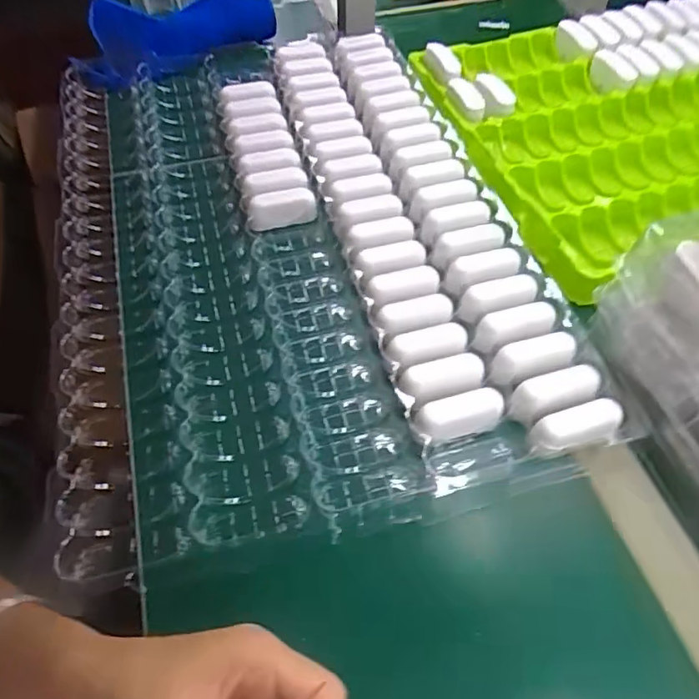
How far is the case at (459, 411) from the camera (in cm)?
37.5
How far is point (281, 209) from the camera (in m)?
0.486
